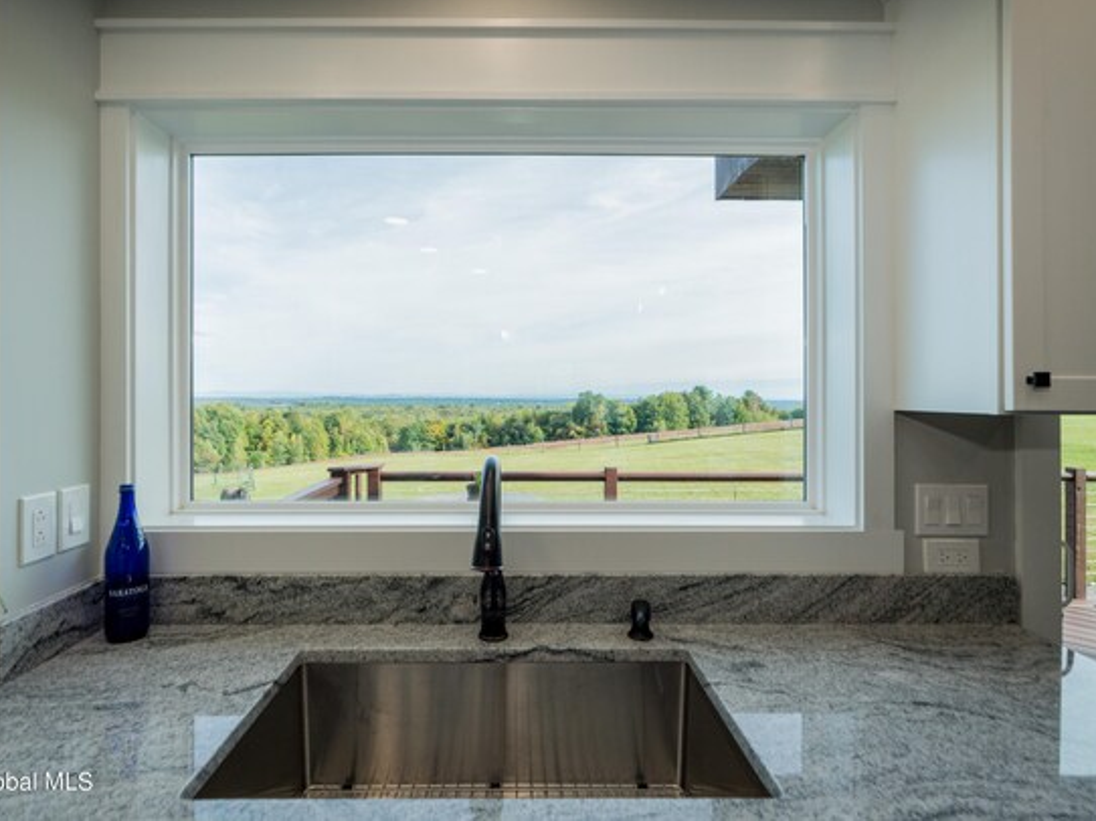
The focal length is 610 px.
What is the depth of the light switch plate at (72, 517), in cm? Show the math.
Opposite edges: (74, 485), (74, 548)
Real span ≈ 12.8 cm
Span in pixels = 548 - 485 = 63 px
Depth = focal length * real span / span in pixels = 610 * 12.8 / 63 = 123.9 cm
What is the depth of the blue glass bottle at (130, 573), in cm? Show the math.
Opposite edges: (126, 483), (126, 642)
Real span ≈ 32.7 cm
Span in pixels = 642 - 483 = 159 px
Depth = focal length * real span / span in pixels = 610 * 32.7 / 159 = 125.5 cm
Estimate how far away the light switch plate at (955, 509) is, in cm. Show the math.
Opposite edges: (914, 508), (988, 508)
Real span ≈ 16.4 cm
Span in pixels = 988 - 914 = 74 px
Depth = focal length * real span / span in pixels = 610 * 16.4 / 74 = 135.2 cm
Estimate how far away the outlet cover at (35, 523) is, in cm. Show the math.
Opposite edges: (36, 493), (35, 562)
Real span ≈ 13.0 cm
Span in pixels = sqrt((36 - 35)^2 + (562 - 493)^2) = 69 px
Depth = focal length * real span / span in pixels = 610 * 13.0 / 69 = 114.9 cm
